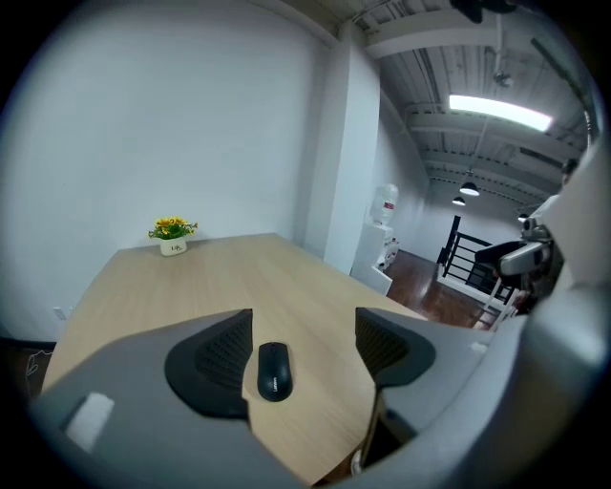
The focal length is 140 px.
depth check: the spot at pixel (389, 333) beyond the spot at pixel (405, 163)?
no

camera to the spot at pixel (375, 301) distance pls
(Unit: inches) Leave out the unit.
17.6

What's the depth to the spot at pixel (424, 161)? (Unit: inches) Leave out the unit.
133.2

